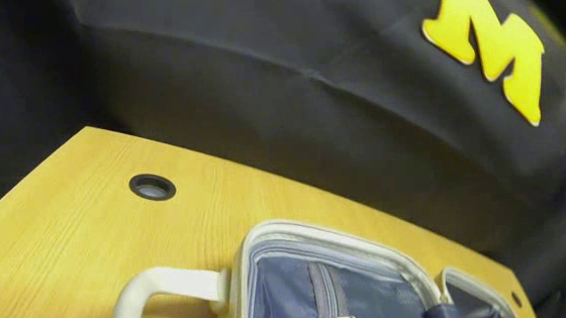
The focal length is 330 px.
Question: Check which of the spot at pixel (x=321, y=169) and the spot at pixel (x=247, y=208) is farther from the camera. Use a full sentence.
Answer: Between the spot at pixel (x=321, y=169) and the spot at pixel (x=247, y=208), the object deeper in the scene is the spot at pixel (x=321, y=169).

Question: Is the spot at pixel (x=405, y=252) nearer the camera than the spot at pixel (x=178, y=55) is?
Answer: No.

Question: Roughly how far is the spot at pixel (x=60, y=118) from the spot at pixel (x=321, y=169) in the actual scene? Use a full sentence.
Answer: distance from the spot at pixel (x=60, y=118) to the spot at pixel (x=321, y=169) is roughly 0.407 m

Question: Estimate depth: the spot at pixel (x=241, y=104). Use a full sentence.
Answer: From the viewpoint of this photo, the spot at pixel (x=241, y=104) is 0.444 m away.

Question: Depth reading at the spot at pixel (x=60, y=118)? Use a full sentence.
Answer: The spot at pixel (x=60, y=118) lies at roughly 0.391 m from the camera.

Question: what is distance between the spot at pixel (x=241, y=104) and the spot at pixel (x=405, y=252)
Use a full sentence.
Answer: The real-world distance between the spot at pixel (x=241, y=104) and the spot at pixel (x=405, y=252) is approximately 0.344 m.

